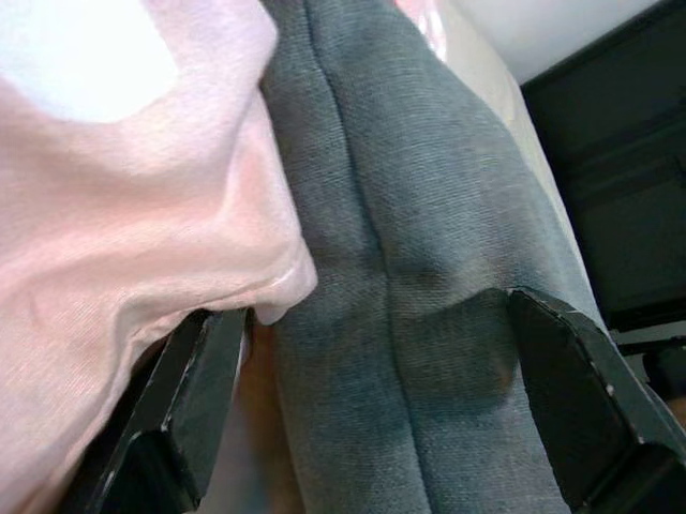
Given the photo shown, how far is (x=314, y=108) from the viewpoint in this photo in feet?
0.356

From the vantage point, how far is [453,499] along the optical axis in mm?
104

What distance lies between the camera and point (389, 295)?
111mm

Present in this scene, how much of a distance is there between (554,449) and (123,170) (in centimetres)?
9.1

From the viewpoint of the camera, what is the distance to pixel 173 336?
3.12 inches

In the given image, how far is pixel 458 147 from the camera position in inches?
4.34

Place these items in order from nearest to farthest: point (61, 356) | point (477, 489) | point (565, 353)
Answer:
point (61, 356) → point (565, 353) → point (477, 489)

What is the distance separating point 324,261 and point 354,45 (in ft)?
0.177

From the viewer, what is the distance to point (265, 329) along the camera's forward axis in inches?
5.04

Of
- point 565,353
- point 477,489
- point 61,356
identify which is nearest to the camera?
point 61,356

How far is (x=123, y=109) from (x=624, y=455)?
0.092 metres

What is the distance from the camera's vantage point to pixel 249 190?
0.084 m

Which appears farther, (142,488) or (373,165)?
(373,165)

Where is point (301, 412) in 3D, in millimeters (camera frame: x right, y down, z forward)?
(-12, 42, 117)

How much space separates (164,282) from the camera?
7.1 cm

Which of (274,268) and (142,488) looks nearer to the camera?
(142,488)

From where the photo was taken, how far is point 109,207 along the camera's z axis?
64 mm

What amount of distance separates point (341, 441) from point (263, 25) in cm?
9.5

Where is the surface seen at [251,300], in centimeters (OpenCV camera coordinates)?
(-2.0, 0.9, 9.1)

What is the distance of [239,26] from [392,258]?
0.060 metres

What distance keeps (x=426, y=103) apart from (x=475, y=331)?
0.057 m

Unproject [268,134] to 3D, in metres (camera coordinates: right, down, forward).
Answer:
(-0.017, -0.026, 0.096)

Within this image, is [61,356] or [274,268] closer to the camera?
[61,356]
